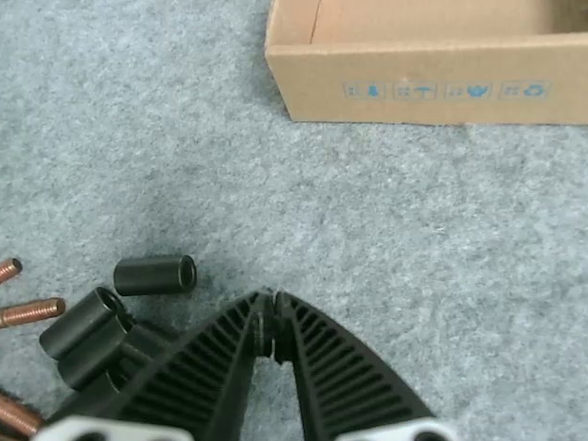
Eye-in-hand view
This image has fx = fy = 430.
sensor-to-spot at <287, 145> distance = 8.9 inches
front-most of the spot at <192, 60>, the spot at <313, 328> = the spot at <313, 328>
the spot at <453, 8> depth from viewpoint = 9.2 inches
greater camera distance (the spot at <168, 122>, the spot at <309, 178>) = the spot at <168, 122>
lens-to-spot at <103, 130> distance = 10.3 inches
